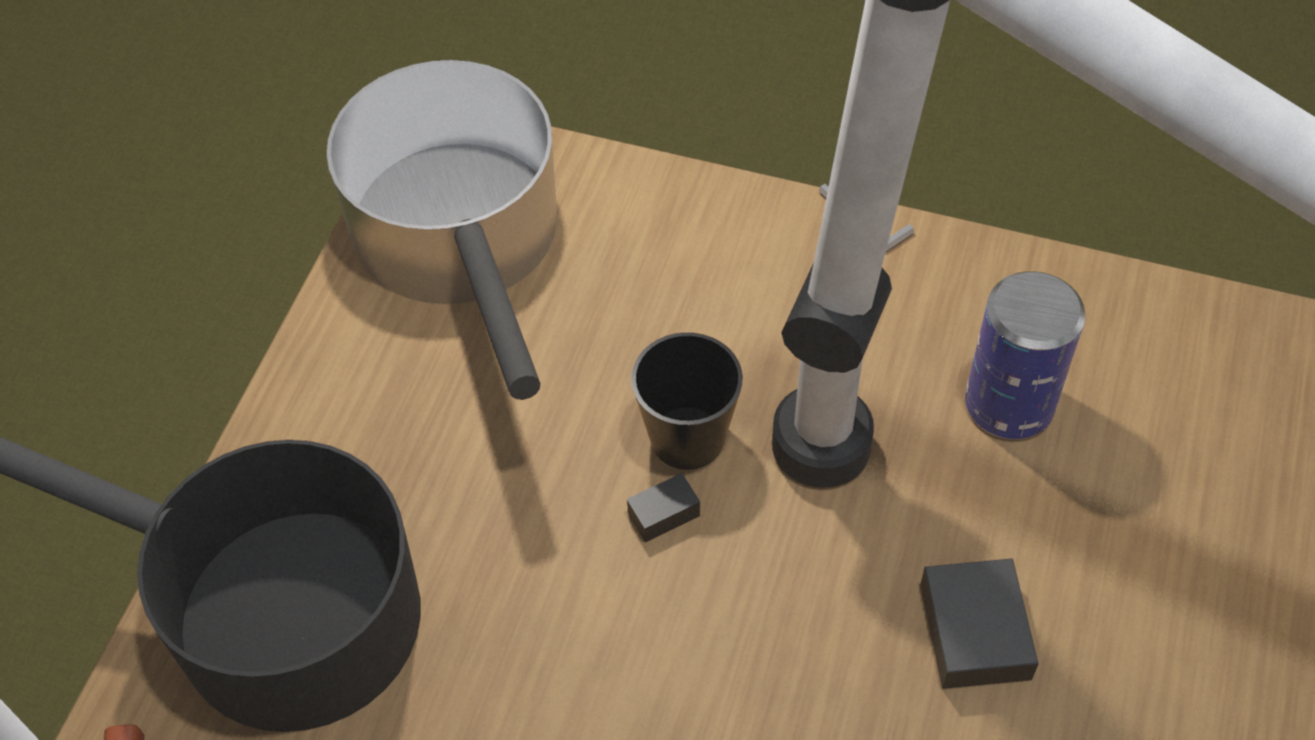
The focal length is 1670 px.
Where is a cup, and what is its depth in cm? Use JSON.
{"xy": [687, 393], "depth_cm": 121.6}
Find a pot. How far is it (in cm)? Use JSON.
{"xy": [266, 576], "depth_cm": 115.5}
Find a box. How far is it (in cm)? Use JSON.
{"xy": [978, 624], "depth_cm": 109.9}
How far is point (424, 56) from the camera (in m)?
2.318
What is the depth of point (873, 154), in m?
0.910
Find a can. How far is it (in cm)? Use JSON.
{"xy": [1024, 354], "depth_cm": 112.0}
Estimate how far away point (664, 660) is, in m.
1.118
